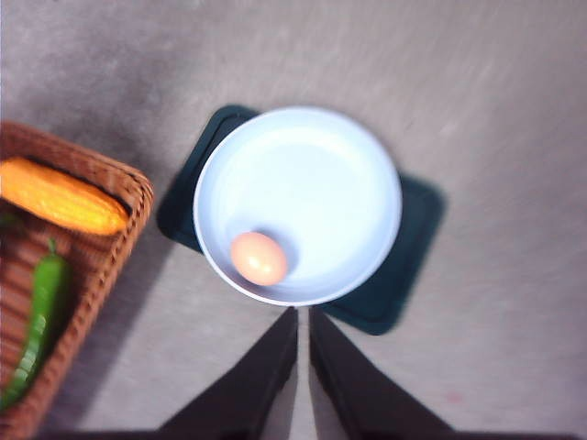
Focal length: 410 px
30 centimetres: is the plate wider than that? (yes/no) no
Quick one: is the egg under 8 centimetres wide? (yes/no) yes
